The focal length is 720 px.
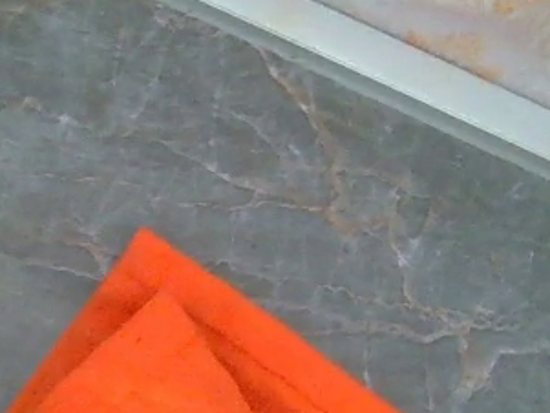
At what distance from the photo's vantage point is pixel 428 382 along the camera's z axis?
0.857 ft

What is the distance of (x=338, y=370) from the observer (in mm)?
253

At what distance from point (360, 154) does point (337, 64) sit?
0.118ft

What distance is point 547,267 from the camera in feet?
0.938

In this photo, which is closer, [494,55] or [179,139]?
[179,139]

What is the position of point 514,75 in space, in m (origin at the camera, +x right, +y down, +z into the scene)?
(0.092, -0.050, 0.304)

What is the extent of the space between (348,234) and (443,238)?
3.7 centimetres

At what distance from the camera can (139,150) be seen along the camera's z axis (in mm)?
255

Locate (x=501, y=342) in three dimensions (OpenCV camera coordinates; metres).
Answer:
(0.081, 0.050, 0.273)

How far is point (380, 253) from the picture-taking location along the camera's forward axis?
269mm

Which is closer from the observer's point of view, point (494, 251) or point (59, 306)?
point (59, 306)

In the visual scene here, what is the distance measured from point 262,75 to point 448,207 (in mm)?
85

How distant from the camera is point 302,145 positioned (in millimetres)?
273

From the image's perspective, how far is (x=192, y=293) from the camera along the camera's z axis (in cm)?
24.3

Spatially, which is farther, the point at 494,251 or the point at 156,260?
the point at 494,251

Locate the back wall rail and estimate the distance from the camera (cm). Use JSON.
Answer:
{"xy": [317, 8], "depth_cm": 28.9}

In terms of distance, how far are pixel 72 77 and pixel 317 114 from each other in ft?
0.299

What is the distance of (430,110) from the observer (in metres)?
0.291
